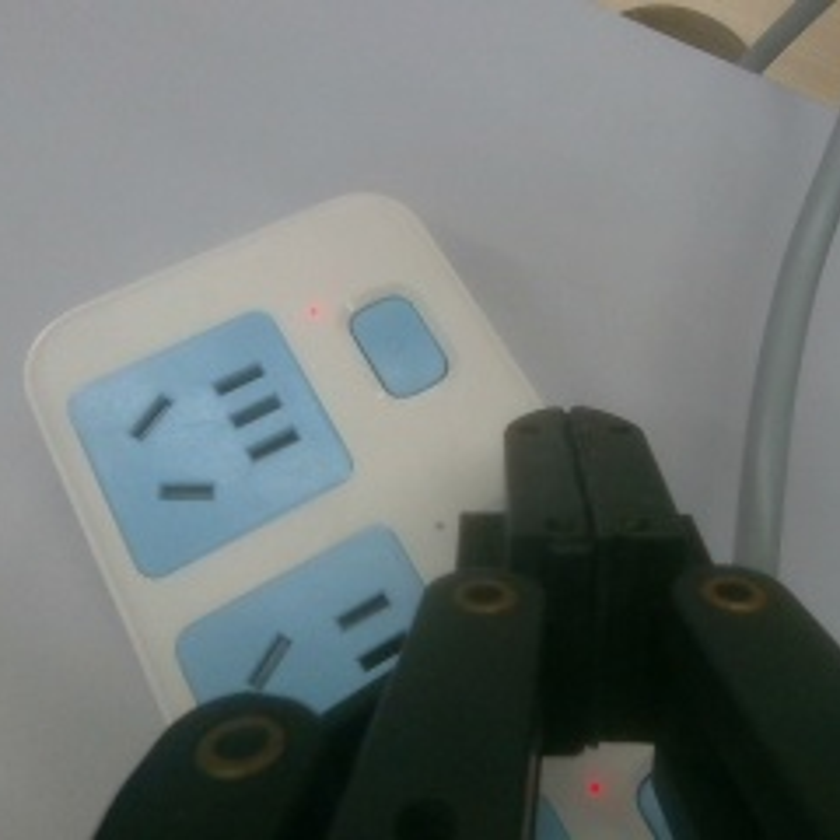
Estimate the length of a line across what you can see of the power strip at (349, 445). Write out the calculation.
Actual size: about 6.9 cm
Edge pixels: (97, 553), (519, 373)
Apparent size = sqrt((519 - 97)^2 + (553 - 373)^2) = 459 px
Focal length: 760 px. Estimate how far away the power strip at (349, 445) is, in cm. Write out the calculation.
Depth = focal length * actual size / apparent size = 760 * 6.9 / 459 = 11.4 cm
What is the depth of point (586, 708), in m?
0.080
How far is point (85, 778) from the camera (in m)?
0.124
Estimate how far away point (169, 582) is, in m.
0.108
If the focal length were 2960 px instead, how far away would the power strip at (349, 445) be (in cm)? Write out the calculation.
Depth = focal length * actual size / apparent size = 2960 * 6.9 / 459 = 44.5 cm
